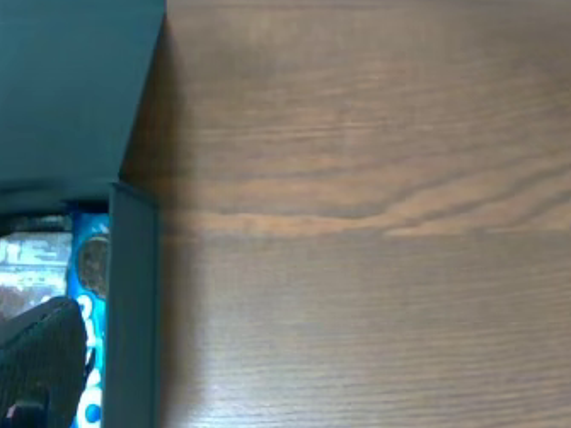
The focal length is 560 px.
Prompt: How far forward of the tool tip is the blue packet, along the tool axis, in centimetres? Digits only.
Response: 22.3

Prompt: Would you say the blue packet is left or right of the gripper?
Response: left

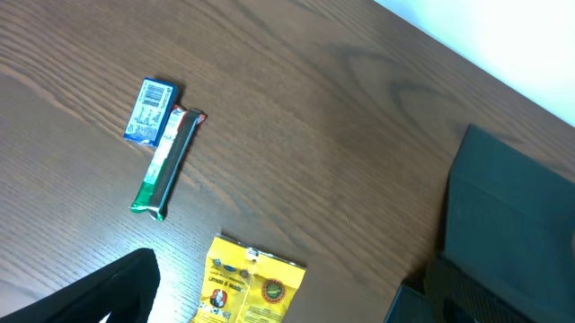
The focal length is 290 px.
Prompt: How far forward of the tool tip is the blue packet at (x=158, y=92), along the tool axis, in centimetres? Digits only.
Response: 27.2

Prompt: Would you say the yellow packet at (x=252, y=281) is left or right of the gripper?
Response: left

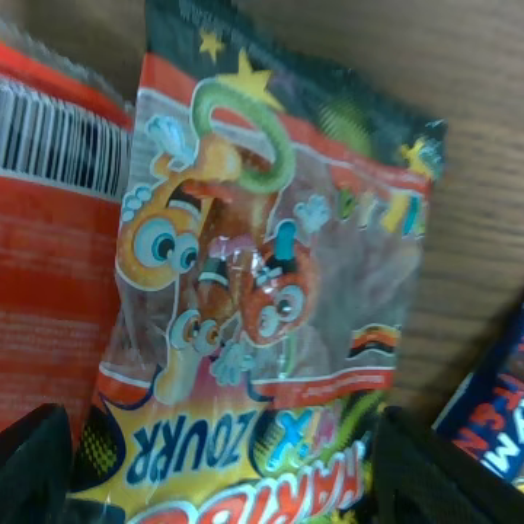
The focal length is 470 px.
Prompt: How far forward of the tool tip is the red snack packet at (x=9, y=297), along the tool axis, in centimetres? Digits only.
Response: 1.1

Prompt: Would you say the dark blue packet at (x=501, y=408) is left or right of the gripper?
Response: right

